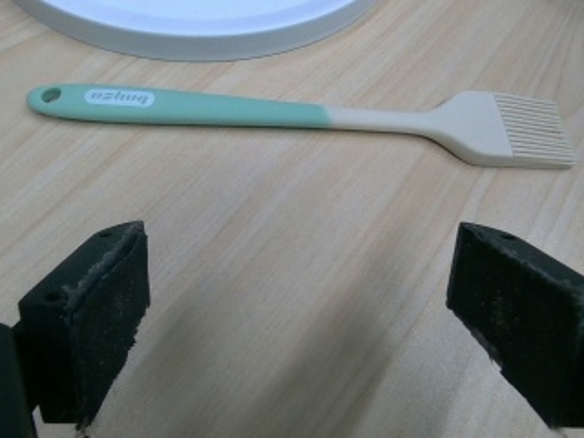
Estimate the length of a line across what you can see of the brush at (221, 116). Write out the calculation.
True size ≈ 20.0 cm
Edges: (31, 108), (563, 132)
Size in the image = √((563 − 31)² + (132 − 108)²) = 533 px
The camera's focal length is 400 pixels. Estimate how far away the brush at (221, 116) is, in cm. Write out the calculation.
Distance = focal length × true size / size in the image = 400 × 20.0 / 533 = 15.0 cm
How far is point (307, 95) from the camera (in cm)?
15.8
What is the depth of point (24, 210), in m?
0.128
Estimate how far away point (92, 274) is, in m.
0.069
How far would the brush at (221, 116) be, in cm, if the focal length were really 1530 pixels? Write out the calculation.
Distance = focal length × true size / size in the image = 1530 × 20.0 / 533 = 57.4 cm
